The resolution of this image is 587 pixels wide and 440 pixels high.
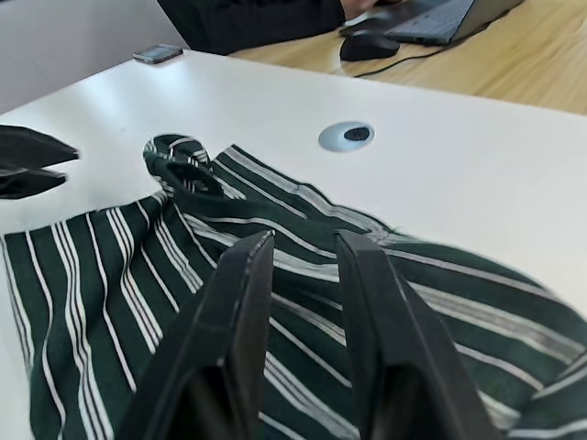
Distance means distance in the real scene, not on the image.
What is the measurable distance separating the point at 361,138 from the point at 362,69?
233mm

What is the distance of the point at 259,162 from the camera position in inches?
12.51

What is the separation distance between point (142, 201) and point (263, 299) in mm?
247

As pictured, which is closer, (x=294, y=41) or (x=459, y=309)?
(x=459, y=309)

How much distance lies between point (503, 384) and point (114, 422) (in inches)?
7.91

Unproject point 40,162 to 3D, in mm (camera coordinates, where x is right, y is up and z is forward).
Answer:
(-178, 47, 192)

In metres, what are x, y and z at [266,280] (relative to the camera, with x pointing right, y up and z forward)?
(-0.009, -0.015, 0.083)

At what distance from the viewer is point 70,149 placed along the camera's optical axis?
200 mm

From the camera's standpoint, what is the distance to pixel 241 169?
0.31m

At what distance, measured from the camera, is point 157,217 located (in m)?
0.26

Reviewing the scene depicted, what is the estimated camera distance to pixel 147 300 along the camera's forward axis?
0.21 meters

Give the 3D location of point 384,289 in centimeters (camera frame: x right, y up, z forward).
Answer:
(2.0, -1.3, 6.3)

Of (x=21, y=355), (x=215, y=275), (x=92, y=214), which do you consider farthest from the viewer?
(x=92, y=214)

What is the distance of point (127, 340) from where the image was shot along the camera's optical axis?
189 millimetres

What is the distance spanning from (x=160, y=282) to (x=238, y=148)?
7.77 inches

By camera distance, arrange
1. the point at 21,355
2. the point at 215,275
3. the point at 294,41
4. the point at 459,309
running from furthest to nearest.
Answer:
the point at 294,41, the point at 21,355, the point at 459,309, the point at 215,275

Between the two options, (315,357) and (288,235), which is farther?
(288,235)

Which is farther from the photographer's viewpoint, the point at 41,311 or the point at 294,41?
the point at 294,41

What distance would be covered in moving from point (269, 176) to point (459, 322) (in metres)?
0.22

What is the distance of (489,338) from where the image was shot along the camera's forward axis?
0.13 m

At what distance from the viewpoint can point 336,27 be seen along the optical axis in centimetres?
66.5

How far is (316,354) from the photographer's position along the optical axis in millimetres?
157

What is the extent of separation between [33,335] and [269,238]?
22.6cm
